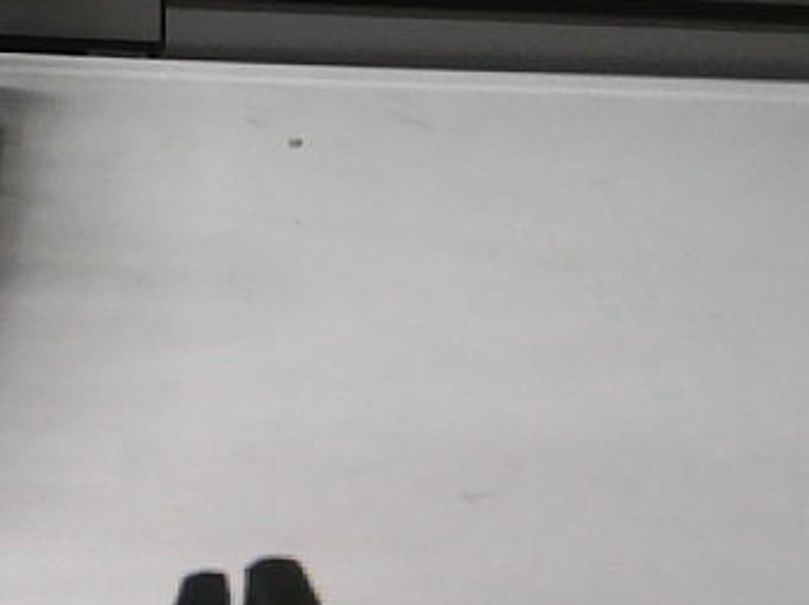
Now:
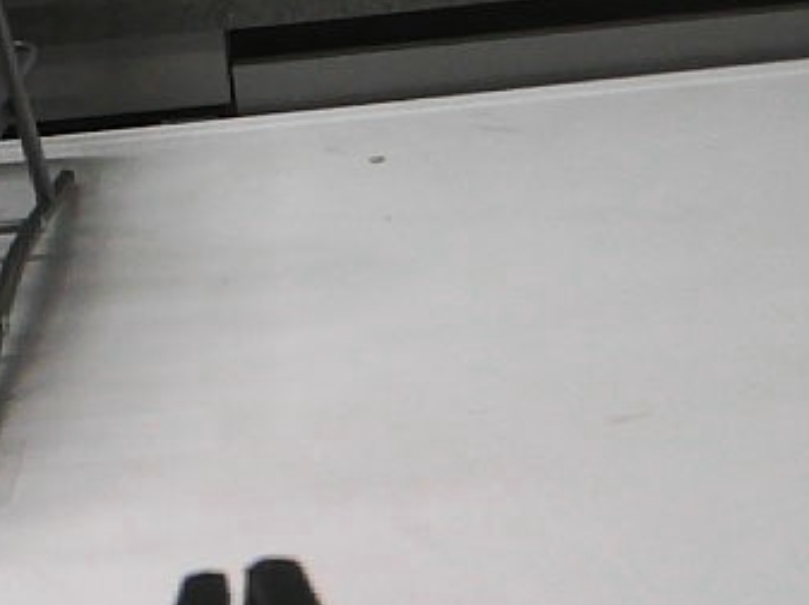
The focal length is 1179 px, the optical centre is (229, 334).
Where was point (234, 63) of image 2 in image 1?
[167, 3]
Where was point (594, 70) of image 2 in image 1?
[511, 61]
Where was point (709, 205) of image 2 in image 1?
[589, 251]
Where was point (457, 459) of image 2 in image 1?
[332, 520]
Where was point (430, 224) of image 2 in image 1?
[338, 234]
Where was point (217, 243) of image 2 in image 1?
[135, 227]
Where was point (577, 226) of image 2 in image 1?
[469, 258]
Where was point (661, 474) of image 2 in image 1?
[501, 558]
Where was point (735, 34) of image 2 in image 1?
[647, 47]
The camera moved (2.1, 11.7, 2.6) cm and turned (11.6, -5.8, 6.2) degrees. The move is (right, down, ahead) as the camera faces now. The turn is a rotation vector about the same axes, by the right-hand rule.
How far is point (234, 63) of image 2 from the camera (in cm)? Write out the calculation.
Same point in image 1: (167, 3)
Lens distortion: small
Without the rotation = (167, 3) rotated by (-11.6, 5.8, -6.2) degrees = (265, 252)
Parallax in y = 252 - 63 = 189 px
Pixels from centre = 252 - 334 = -82 px
Depth = (focal length · move down - pixels from centre · move ahead) / parallax = (1179 · 11.7 - (-82) · 2.6) / 189 = (13794.3 - (-213.2)) / 189 = 14007.5 / 189 = 74.1 cm
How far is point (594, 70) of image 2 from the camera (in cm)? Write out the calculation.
Same point in image 1: (511, 61)
Lens distortion: small
Without the rotation = (511, 61) rotated by (-11.6, 5.8, -6.2) degrees = (612, 265)
Parallax in y = 265 - 70 = 195 px
Pixels from centre = 265 - 334 = -69 px
Depth = (focal length · move down - pixels from centre · move ahead) / parallax = (1179 · 11.7 - (-69) · 2.6) / 195 = (13794.3 - (-179.4)) / 195 = 13973.7 / 195 = 71.7 cm
